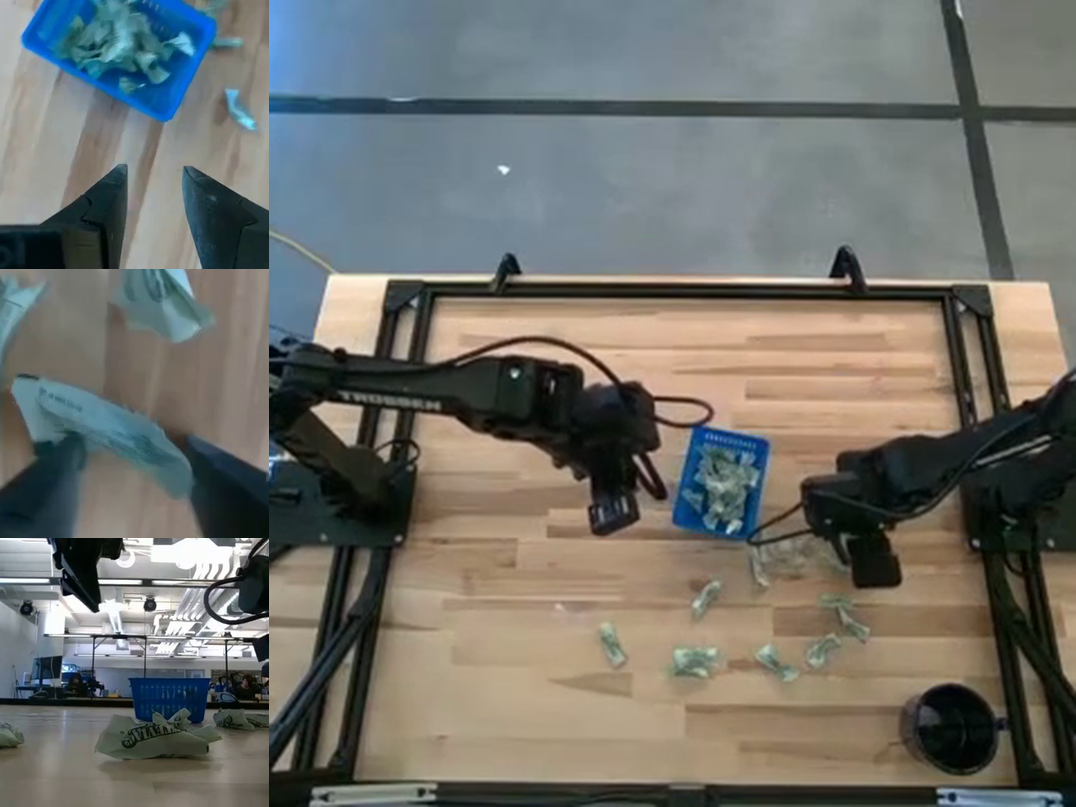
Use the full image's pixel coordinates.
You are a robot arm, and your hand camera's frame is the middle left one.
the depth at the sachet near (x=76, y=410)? Roughly 92 millimetres
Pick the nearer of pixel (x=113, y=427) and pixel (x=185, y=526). Pixel (x=113, y=427)
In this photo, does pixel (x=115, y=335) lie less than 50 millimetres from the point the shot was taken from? No
